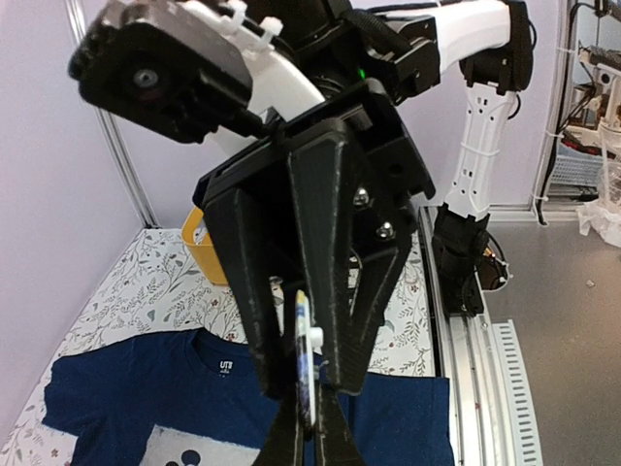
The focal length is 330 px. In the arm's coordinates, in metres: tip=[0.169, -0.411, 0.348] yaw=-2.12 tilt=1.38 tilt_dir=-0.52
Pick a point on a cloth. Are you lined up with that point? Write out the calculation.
Cloth: pixel (171, 398)
Going straight down, the gripper lands at: (308, 395)
Gap right in the picture ≈ -0.254 m
Gap up in the picture ≈ 0.148 m
Picture right, in the arm's axes = (cos(yaw), sin(yaw)) = (cos(-2.12), sin(-2.12)) = (-0.522, -0.853)
Picture up, in the arm's axes = (-sin(yaw), cos(yaw)) = (0.853, -0.522)
Move = gap right × picture right + gap up × picture up = -0.254 × (-0.522, -0.853) + 0.148 × (0.853, -0.522) = (0.259, 0.139) m
Goal = tip + move = (0.169, -0.411) + (0.259, 0.139) = (0.428, -0.272) m
Distance to move = √(0.259² + 0.139²) = 0.294 m
Lined up (within 0.02 m)? 0.294 ≥ 0.02, so no
